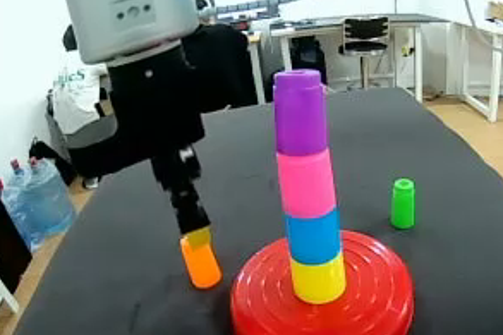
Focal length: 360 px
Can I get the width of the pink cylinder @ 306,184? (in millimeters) Approx. 36 millimeters
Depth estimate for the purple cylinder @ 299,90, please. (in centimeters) Approx. 21.7 centimeters
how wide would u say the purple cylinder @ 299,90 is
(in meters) Approx. 0.031 meters
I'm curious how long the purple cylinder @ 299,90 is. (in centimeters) Approx. 5.5 centimeters
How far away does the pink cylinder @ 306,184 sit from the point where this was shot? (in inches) Approx. 9.7 inches
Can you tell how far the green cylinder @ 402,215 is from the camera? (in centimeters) Approx. 40.2 centimeters
